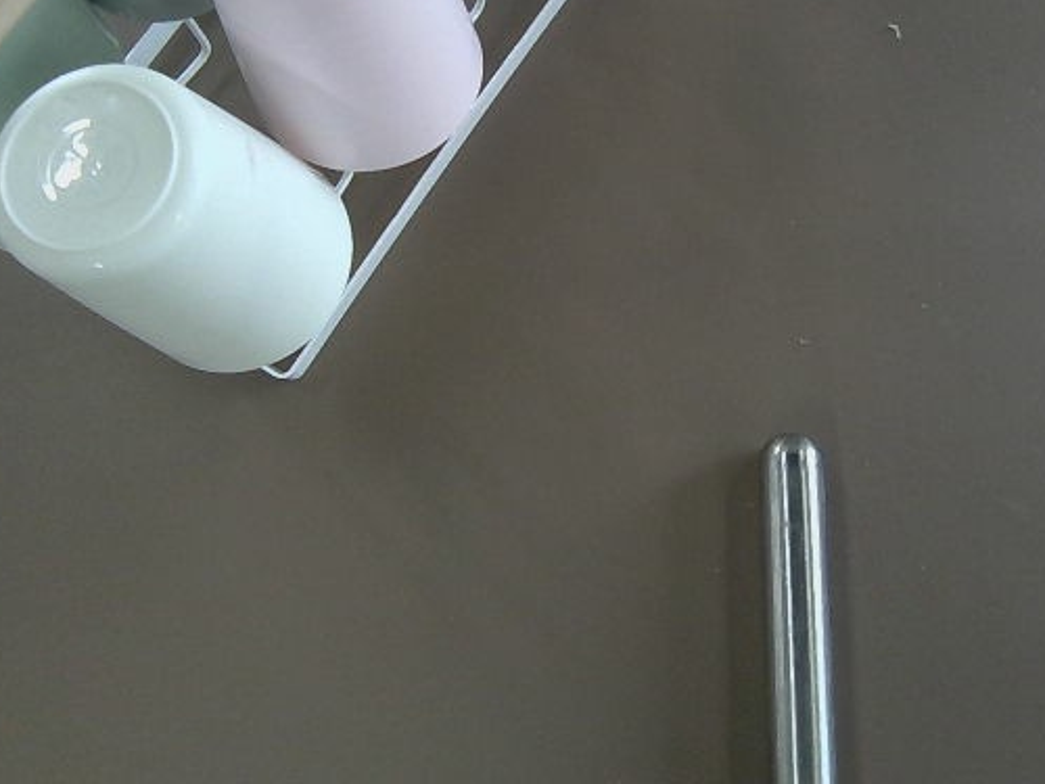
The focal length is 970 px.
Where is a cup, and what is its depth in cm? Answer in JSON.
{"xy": [132, 193], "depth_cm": 23.4}
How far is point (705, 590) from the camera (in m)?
0.381
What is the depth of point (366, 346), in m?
0.394
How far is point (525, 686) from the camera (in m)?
0.375
